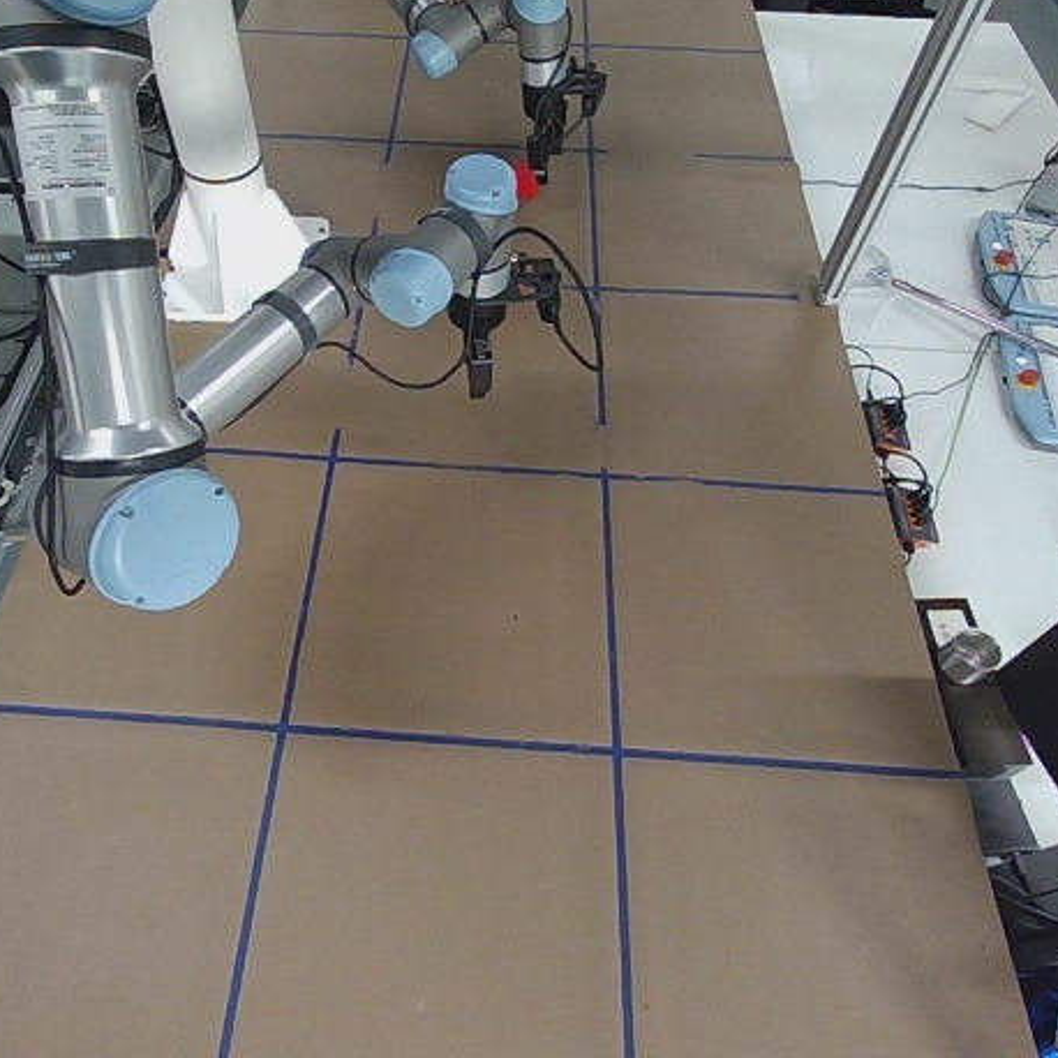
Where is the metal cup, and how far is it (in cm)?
(964, 657), 108.6 cm
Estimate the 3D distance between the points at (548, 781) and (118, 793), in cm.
49.4
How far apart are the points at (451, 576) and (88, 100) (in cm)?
72.3
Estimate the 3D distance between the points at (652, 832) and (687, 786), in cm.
6.9
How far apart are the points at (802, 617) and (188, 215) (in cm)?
111.6
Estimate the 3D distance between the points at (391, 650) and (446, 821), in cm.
21.9
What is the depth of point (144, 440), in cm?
64.4
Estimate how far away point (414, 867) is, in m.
0.934
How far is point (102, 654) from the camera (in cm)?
107.9
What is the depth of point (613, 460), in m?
1.257
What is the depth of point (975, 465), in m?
1.377
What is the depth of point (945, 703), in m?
1.050
